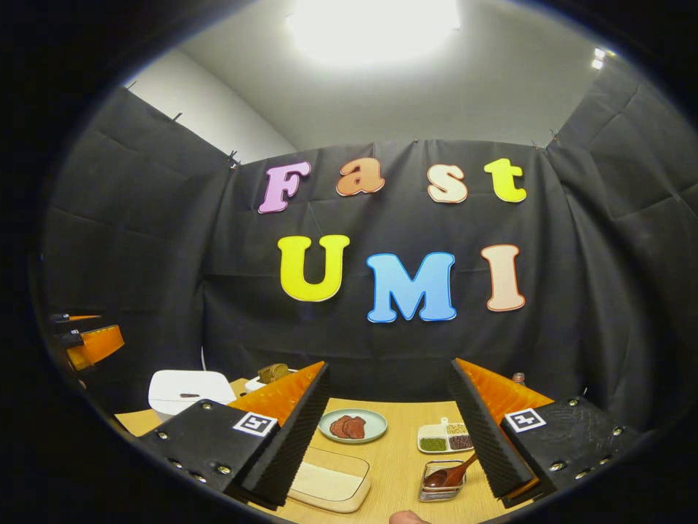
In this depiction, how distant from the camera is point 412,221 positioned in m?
0.988

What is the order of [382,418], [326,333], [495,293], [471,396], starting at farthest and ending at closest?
[326,333]
[495,293]
[382,418]
[471,396]

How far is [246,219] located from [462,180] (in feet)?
3.762

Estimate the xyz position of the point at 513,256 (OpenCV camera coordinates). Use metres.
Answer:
(0.678, -0.029, 0.805)

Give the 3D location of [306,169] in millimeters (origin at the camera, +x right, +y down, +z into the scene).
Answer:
(-239, -543, 1141)

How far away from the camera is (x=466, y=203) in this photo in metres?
0.954

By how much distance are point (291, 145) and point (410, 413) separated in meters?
3.380

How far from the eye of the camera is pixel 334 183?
3.625 feet

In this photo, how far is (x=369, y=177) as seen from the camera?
1.073 metres

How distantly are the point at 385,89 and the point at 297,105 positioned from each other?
40.07 inches

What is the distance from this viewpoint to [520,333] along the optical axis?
0.702m

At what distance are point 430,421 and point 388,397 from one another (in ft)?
1.024

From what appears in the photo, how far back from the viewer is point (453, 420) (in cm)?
49.9

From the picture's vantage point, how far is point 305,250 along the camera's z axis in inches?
41.44

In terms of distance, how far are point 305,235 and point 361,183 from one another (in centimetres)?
38.4

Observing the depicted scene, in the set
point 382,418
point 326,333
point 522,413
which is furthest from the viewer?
point 326,333

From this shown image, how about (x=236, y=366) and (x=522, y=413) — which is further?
(x=236, y=366)

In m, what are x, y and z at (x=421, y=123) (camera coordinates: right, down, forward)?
(0.725, -1.760, 2.099)

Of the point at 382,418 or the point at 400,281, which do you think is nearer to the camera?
the point at 382,418

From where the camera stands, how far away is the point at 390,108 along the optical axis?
1.983 metres

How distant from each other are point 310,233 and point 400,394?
0.886 metres

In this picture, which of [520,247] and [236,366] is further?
[236,366]

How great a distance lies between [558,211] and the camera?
742mm
